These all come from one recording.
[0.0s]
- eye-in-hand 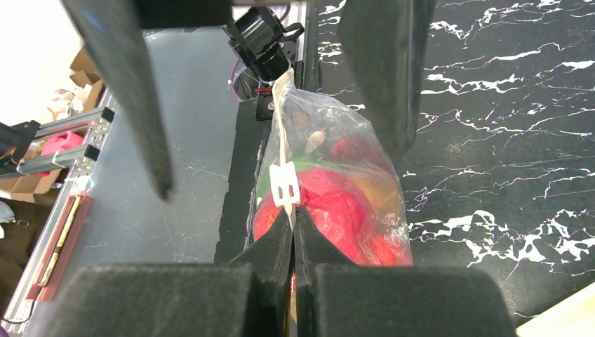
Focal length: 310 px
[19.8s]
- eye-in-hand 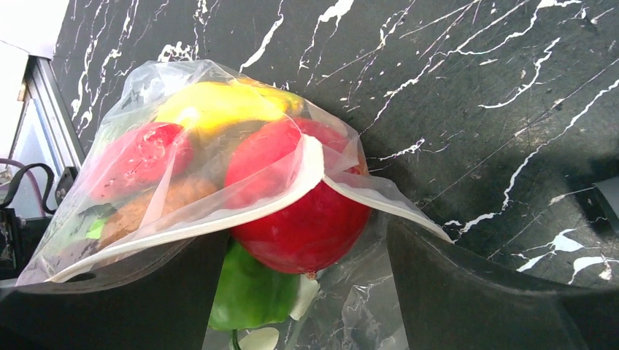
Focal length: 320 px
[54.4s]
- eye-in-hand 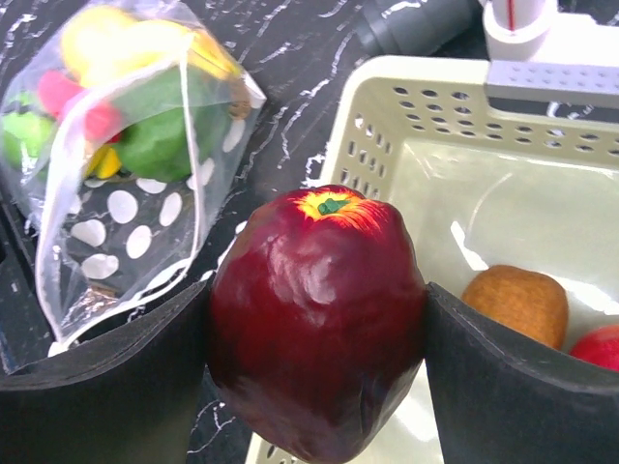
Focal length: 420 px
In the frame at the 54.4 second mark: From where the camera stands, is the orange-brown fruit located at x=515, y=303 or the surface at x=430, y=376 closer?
surface at x=430, y=376
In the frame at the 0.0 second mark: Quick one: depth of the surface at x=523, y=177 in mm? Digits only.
341
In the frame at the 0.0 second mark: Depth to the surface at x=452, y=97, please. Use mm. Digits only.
418
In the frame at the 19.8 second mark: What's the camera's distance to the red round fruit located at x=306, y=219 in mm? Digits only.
127
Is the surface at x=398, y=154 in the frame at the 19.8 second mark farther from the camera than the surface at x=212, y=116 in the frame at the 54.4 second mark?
No
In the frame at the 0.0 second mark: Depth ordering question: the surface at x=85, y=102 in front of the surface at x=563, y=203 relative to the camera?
No
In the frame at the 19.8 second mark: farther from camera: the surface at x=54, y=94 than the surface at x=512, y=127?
Yes
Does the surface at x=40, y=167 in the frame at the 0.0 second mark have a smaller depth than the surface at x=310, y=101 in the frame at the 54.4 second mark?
No
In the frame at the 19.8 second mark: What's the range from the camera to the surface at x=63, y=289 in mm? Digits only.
57
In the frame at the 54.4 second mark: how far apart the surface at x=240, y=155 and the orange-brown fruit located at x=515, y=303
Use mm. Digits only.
222
